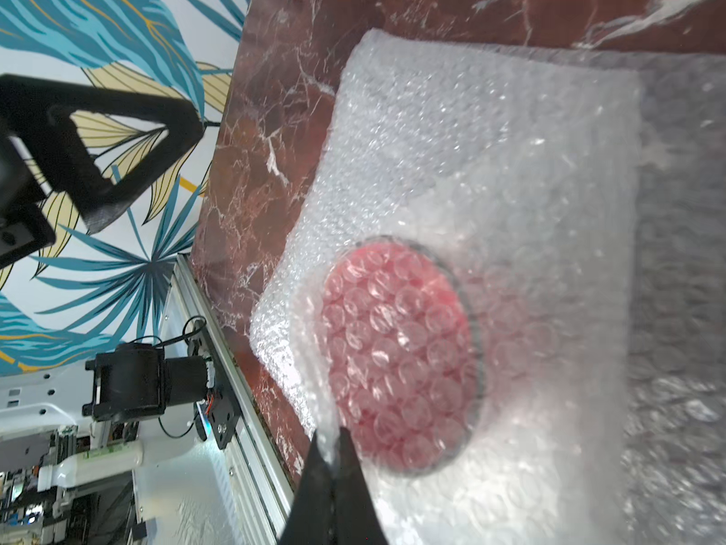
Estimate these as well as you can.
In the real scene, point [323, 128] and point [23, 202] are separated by 246 mm, point to point.
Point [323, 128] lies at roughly 313 mm from the camera.
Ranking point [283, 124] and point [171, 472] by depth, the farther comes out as point [171, 472].
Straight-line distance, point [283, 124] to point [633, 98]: 325 mm.
